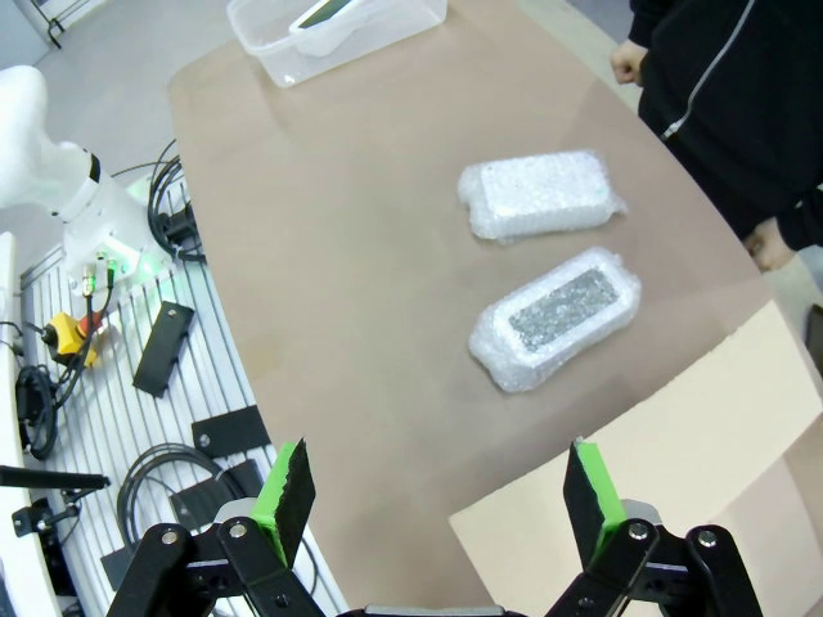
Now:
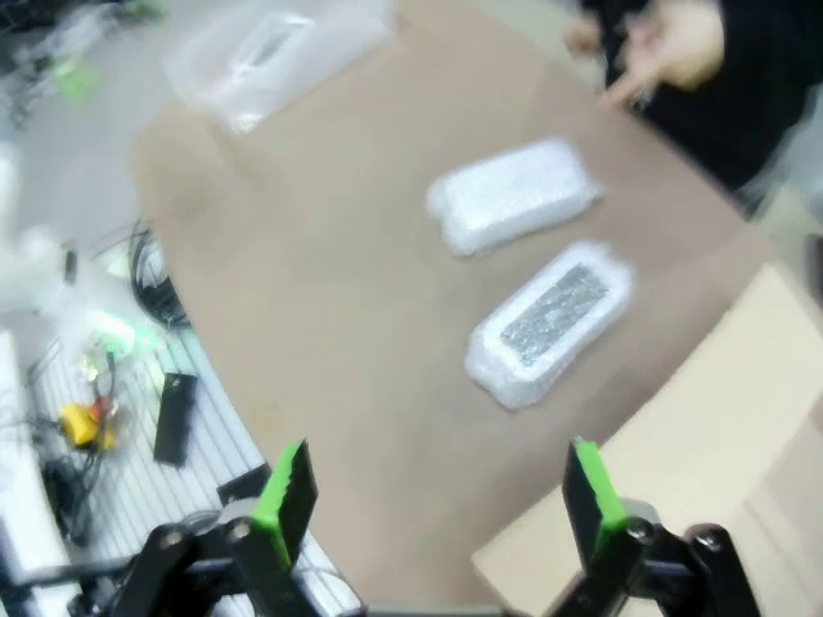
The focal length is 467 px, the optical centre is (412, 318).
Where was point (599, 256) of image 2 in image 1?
[615, 264]
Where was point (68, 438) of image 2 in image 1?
[51, 347]
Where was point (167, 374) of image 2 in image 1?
[164, 302]
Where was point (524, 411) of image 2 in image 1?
[516, 396]
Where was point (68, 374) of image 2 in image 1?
[63, 284]
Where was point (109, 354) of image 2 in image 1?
[110, 271]
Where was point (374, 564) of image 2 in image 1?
[343, 520]
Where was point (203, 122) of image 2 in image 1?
[254, 65]
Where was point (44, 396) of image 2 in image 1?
[33, 303]
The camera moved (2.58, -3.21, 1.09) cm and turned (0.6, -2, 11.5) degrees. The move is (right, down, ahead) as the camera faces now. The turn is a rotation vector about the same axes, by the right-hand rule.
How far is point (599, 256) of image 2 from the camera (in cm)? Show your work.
Match in image 1: (615, 264)
Lens distortion: too large to triangulate
Depth by eye: about 41.7 cm
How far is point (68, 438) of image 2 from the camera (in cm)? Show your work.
Match in image 1: (51, 347)
Lens distortion: too large to triangulate
Depth by eye: about 63.5 cm
